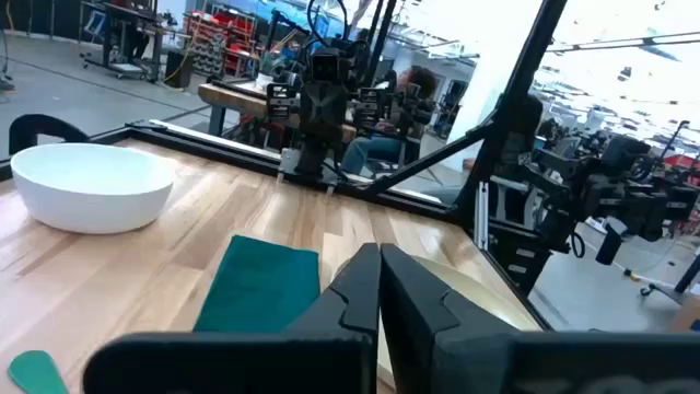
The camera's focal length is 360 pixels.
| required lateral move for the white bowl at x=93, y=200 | Left. |
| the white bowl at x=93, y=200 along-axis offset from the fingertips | 24 cm. |
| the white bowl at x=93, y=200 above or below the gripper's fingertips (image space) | Above. |
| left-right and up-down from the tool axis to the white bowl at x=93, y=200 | 28 cm to the left / 7 cm down. |
